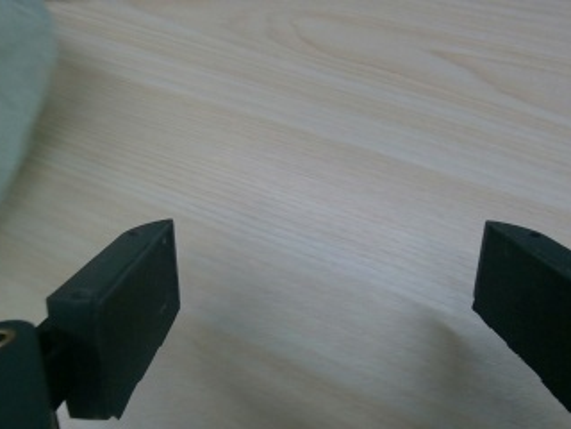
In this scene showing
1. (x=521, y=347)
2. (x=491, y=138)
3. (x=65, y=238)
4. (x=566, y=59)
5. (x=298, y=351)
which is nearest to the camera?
(x=521, y=347)

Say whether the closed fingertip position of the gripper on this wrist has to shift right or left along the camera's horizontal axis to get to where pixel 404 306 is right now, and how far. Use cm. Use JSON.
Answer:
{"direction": "right", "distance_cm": 2.4}

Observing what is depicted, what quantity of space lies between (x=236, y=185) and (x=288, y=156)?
23 millimetres

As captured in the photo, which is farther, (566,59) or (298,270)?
(566,59)

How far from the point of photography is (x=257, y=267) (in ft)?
0.398

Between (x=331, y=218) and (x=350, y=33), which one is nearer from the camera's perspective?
(x=331, y=218)

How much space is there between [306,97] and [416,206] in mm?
68

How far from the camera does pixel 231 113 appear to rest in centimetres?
16.0

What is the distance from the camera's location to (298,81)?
17.2 cm

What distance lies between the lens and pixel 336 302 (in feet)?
0.377

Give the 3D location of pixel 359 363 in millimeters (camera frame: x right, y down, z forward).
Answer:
(20, 41, 106)

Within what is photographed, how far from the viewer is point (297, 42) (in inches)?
7.32

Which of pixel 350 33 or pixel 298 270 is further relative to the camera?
pixel 350 33

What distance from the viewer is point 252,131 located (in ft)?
0.505

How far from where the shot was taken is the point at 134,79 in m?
0.174

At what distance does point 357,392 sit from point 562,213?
9.6cm

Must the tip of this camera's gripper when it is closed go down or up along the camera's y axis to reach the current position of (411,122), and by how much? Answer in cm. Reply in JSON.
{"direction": "up", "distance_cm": 4.4}

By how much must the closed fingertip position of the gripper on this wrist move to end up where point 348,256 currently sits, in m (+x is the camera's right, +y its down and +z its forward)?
(0.009, 0.007, 0.010)

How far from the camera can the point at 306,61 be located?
179 mm

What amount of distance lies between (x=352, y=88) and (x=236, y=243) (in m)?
0.090

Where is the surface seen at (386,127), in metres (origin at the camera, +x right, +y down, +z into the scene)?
(0.041, -0.035, 0.156)

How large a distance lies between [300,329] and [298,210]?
4.1 cm

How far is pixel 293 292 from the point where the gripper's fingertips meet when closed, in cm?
2.0

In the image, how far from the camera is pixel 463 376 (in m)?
0.106

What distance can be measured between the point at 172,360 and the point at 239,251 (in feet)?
0.122

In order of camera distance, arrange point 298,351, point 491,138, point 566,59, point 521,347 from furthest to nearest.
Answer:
point 566,59, point 491,138, point 298,351, point 521,347

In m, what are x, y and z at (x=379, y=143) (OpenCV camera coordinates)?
(0.037, -0.028, 0.151)
